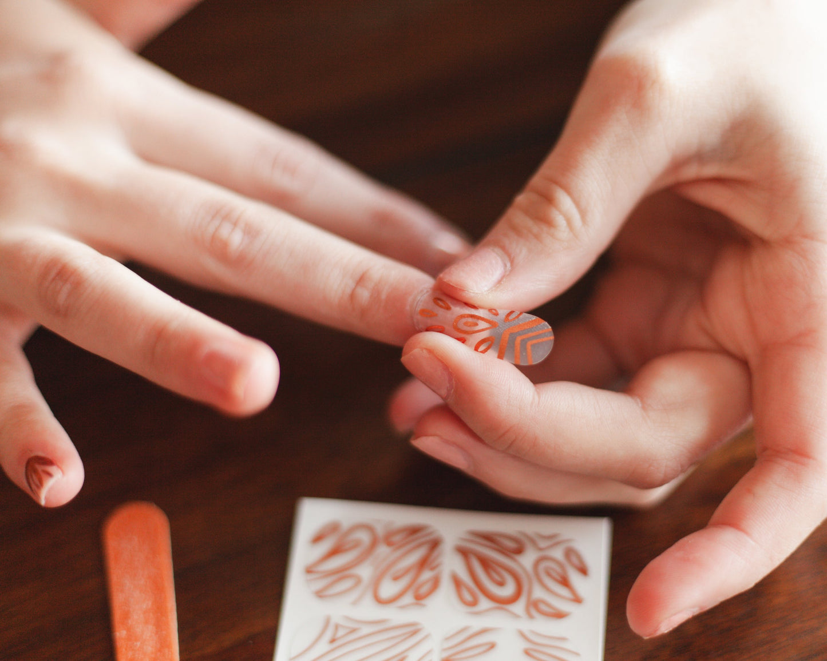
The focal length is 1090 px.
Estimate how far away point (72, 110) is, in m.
0.233
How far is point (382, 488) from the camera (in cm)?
21.3
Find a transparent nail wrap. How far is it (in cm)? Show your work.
Position in the image: (486, 328)
Opposite edges: (415, 306), (551, 348)
Span in pixels = √((551 - 415)² + (348 - 306)²) = 142 px
Actual span ≈ 2.5 cm
Depth = focal length × actual span / span in pixels = 1090 × 2.5 / 142 = 19.2 cm
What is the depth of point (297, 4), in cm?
28.6
